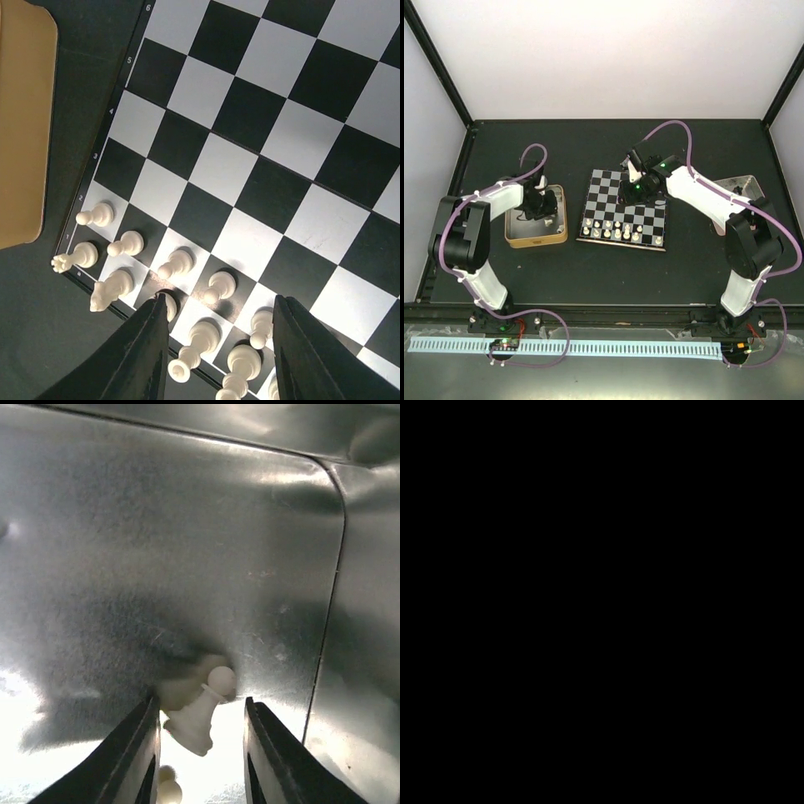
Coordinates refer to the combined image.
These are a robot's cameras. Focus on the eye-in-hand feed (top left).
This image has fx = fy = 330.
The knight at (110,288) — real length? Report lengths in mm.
Approximately 31 millimeters
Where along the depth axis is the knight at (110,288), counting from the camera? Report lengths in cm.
Approximately 20.0 centimeters
